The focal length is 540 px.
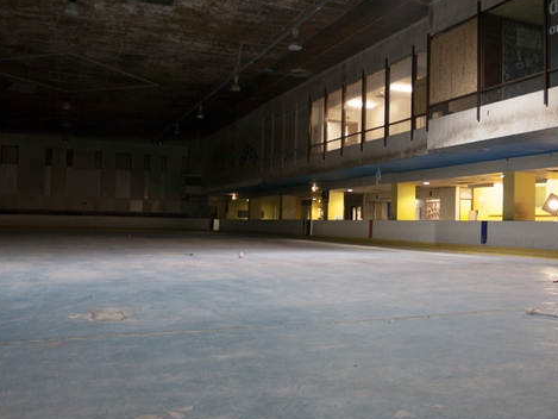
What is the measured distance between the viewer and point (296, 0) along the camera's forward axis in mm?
16362

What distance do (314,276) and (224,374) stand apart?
640 cm

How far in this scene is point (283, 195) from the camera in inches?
1411

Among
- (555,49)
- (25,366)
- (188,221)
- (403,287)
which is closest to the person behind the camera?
(25,366)

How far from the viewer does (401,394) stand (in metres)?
3.22

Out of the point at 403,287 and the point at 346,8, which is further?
the point at 346,8

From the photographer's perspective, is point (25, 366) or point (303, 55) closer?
point (25, 366)

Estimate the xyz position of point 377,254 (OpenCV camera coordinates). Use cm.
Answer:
(322, 145, 1735)

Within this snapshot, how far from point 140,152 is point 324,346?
4481 centimetres

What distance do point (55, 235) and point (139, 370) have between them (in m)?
28.8

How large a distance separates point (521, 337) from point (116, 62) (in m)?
22.2

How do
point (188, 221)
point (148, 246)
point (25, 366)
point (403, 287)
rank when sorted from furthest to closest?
point (188, 221) > point (148, 246) > point (403, 287) > point (25, 366)

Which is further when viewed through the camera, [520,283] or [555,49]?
[555,49]

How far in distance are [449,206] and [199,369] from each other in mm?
25806

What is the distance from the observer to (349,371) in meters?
3.72

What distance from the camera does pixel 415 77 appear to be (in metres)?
18.7

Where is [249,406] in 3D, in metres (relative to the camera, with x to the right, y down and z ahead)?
(-0.16, 1.10, 3.09)

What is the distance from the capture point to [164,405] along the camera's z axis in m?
3.16

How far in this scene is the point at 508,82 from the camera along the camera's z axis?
44.5ft

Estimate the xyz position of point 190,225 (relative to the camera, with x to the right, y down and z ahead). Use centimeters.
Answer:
(-690, 129, 4526)

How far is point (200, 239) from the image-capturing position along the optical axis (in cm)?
2700

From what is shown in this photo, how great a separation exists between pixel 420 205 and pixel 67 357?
29471mm

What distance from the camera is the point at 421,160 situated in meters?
19.6
